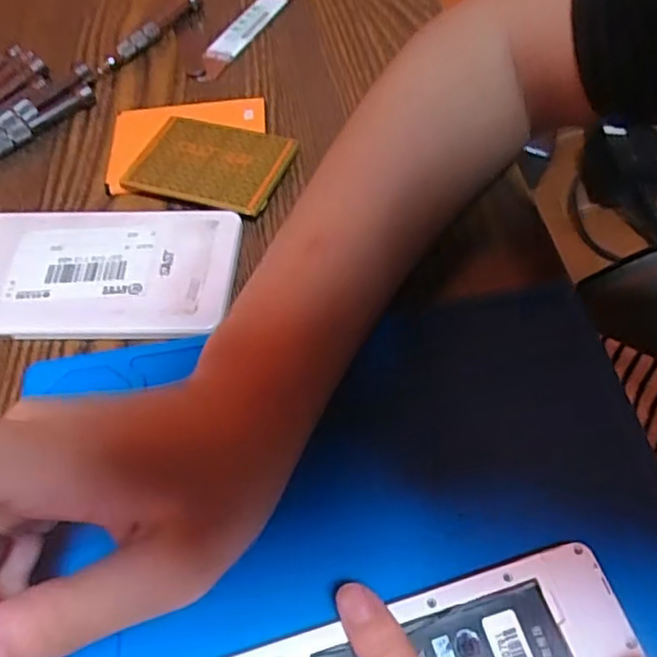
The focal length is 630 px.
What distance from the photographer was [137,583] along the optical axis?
154mm

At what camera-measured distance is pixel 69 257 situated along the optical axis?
11.62 inches

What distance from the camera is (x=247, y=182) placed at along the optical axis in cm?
31.5

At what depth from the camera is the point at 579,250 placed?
2.494 ft

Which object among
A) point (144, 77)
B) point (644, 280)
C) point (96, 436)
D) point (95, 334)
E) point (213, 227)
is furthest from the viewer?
point (644, 280)

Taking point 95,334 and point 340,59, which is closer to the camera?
point 95,334

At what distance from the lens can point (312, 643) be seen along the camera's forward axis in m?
0.18

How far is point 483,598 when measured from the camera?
188mm

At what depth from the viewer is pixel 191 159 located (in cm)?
32.7

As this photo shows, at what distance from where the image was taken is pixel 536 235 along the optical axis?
0.29m

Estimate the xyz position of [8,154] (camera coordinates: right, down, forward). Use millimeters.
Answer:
(-170, -92, 354)

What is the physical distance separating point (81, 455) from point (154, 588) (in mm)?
41

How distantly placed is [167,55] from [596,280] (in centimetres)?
37.4

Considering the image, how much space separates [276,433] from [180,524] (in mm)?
49

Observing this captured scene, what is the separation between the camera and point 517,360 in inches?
10.29

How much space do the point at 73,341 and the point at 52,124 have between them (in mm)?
155

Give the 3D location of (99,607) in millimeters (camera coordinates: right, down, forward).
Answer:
(-55, 67, 150)

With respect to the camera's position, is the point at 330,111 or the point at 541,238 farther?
the point at 330,111

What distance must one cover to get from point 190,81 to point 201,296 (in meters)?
0.18

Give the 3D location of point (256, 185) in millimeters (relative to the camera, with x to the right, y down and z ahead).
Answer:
(-35, -68, 315)

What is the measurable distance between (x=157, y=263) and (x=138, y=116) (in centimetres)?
11.6

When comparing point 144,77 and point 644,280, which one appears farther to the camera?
point 644,280

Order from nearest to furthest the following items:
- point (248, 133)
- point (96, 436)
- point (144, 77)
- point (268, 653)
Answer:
1. point (96, 436)
2. point (268, 653)
3. point (248, 133)
4. point (144, 77)
